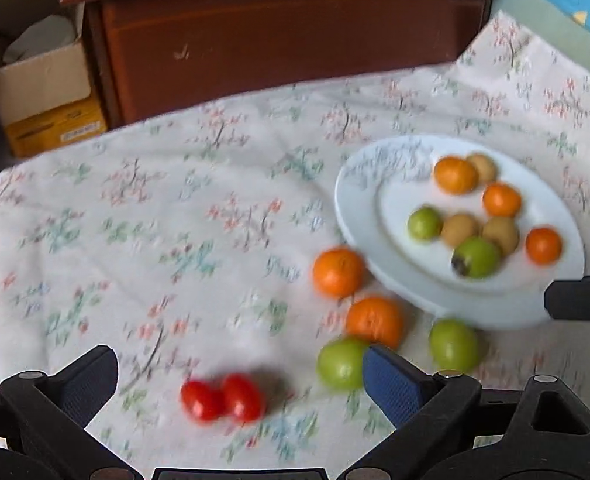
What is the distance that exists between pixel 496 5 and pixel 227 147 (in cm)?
39.8

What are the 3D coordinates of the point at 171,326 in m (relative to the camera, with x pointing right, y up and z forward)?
(-0.073, -0.052, 0.248)

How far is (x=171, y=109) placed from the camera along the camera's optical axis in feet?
1.286

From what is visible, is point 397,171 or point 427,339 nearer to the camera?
point 427,339

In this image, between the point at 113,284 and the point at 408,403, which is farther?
the point at 113,284

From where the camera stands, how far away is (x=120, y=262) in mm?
280

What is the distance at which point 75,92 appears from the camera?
0.446m

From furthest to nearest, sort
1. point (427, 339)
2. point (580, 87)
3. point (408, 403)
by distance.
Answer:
point (580, 87) > point (427, 339) > point (408, 403)

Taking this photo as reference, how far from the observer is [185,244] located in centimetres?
29.5

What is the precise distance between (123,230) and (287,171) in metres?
0.138

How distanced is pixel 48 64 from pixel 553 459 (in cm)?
53.3

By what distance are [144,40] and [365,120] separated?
0.216m

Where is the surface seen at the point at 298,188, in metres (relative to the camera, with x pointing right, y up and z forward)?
(0.003, 0.039, 0.335)

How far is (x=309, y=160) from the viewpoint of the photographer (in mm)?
366

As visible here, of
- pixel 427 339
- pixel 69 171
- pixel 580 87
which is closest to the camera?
pixel 427 339

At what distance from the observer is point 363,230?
0.961 feet

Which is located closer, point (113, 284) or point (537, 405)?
point (537, 405)

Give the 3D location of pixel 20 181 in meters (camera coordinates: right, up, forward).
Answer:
(-0.238, 0.053, 0.325)

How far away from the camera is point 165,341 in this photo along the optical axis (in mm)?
241

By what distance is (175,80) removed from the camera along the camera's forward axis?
37.4 cm

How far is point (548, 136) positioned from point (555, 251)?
8.30 inches

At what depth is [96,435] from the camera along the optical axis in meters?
0.194

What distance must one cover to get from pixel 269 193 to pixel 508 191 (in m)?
0.187
